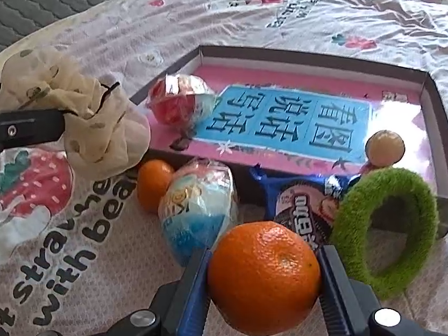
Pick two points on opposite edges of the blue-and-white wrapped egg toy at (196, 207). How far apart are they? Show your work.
True size ≈ 5.1 cm
Edge pixels: (162, 230), (232, 183)
Apparent size = √((232 - 162)² + (230 - 183)²) = 84 px
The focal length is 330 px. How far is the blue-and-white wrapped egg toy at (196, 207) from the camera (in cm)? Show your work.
Distance from the camera = focal length · true size / apparent size = 330 · 5.1 / 84 = 20.0 cm
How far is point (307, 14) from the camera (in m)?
0.59
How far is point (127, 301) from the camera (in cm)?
18.8
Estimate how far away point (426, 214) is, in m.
0.18
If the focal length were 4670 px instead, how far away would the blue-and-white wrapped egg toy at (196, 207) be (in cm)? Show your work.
Distance from the camera = focal length · true size / apparent size = 4670 · 5.1 / 84 = 283.5 cm
